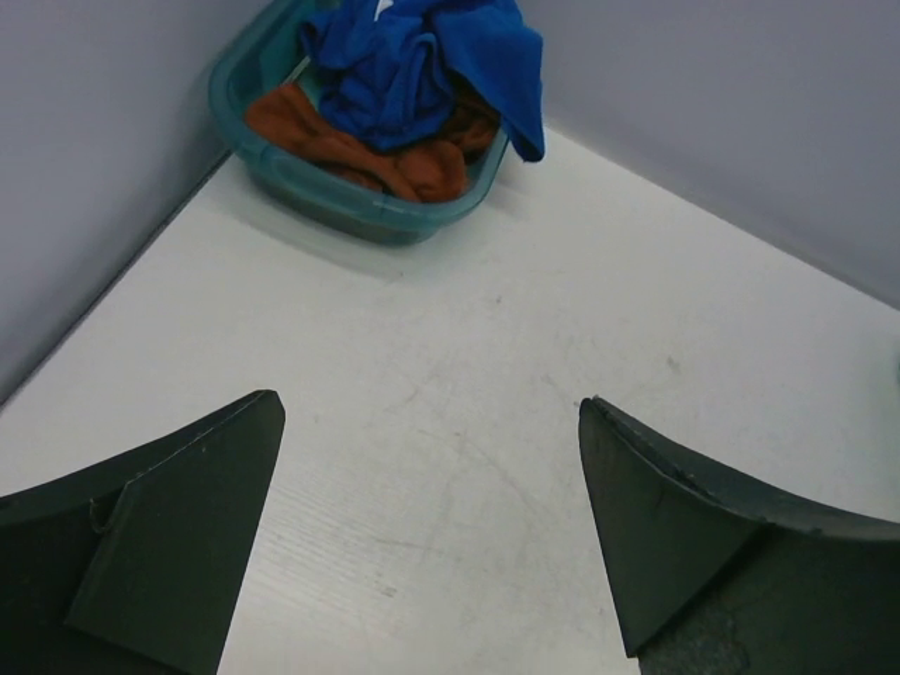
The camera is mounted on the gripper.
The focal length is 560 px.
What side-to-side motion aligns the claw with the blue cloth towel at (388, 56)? 53 mm left
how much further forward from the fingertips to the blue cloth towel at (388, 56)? Approximately 419 mm
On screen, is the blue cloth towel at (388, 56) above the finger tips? Yes
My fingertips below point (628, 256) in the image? Yes
